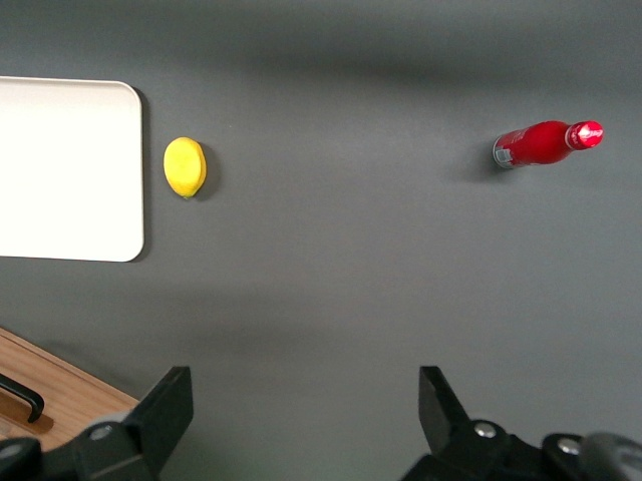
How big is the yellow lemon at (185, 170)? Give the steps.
True size ~ 8.4 cm
Endpoints: (185, 137), (185, 196)
Size in pixels = 196 - 137 = 59 px
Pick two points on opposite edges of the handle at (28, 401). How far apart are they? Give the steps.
True size ~ 6.3 cm
Endpoints: (9, 378), (40, 415)
Size in pixels = sqrt((40 - 9)**2 + (415 - 378)**2) = 48 px
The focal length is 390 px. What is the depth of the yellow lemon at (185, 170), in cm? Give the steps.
Distance = focal length * true size / size in pixels = 390 * 8.4 / 59 = 55.5 cm
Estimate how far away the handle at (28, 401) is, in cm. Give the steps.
Distance = focal length * true size / size in pixels = 390 * 6.3 / 48 = 51.2 cm
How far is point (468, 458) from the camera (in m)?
0.086
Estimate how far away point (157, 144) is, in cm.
58.3
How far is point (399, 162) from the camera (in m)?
0.584
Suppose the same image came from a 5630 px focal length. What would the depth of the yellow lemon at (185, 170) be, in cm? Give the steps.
Distance = focal length * true size / size in pixels = 5630 * 8.4 / 59 = 801.6 cm
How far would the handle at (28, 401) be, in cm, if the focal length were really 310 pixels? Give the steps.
Distance = focal length * true size / size in pixels = 310 * 6.3 / 48 = 40.7 cm
